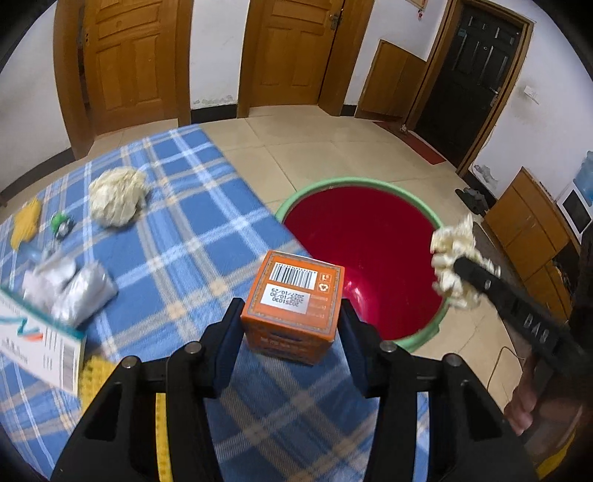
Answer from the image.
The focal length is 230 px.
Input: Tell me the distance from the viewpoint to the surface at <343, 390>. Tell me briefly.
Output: Along the camera's viewing axis, the surface at <343, 390> is 0.132 metres out.
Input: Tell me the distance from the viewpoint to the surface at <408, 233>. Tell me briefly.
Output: Along the camera's viewing axis, the surface at <408, 233> is 0.325 metres out.
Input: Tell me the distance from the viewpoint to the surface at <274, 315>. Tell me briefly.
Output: Along the camera's viewing axis, the surface at <274, 315> is 0.096 metres out.
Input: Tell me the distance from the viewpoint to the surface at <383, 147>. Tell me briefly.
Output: Along the camera's viewing axis, the surface at <383, 147> is 1.638 metres out.
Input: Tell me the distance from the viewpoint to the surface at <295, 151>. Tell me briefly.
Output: Along the camera's viewing axis, the surface at <295, 151> is 1.327 metres out.
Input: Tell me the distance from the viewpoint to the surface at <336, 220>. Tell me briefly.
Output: Along the camera's viewing axis, the surface at <336, 220> is 0.362 metres out.
